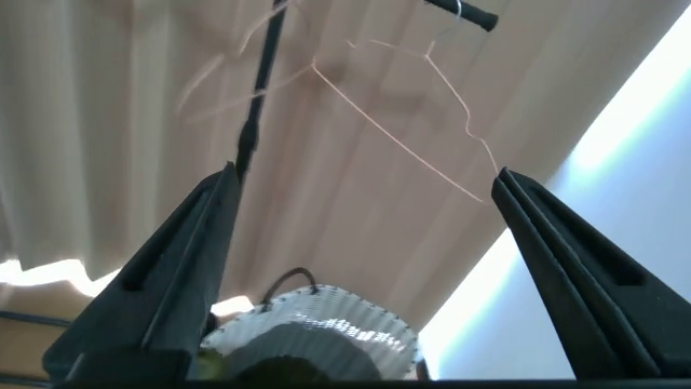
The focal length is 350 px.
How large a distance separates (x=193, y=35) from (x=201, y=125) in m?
0.220

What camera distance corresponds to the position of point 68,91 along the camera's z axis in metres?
0.760

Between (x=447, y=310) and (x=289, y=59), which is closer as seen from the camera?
(x=289, y=59)

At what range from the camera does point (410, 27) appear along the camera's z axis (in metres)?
0.731

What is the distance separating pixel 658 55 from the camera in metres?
0.780

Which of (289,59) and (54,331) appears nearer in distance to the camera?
(289,59)

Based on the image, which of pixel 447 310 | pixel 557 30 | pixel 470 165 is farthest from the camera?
pixel 447 310

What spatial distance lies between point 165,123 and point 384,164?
54.8 centimetres

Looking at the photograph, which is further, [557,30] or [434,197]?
[434,197]

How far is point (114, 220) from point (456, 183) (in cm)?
99.6

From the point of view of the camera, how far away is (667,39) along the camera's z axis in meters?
0.762

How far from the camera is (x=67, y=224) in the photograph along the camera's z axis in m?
1.009

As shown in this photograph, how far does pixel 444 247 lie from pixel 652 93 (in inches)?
25.40

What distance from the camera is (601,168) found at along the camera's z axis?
0.842 metres

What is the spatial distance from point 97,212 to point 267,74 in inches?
30.47

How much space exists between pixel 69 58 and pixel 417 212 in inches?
35.75

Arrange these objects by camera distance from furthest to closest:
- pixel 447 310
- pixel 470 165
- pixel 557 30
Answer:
pixel 447 310 > pixel 470 165 > pixel 557 30

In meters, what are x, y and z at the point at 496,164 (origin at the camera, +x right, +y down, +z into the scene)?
(0.406, -0.081, 0.930)

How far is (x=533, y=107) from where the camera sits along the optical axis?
0.840 meters

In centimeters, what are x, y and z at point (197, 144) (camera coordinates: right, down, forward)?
(-38.0, -13.1, 89.6)

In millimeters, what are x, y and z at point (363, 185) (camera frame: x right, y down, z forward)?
(53, -27, 971)

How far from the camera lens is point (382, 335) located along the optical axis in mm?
892

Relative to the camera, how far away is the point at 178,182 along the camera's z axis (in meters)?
0.943
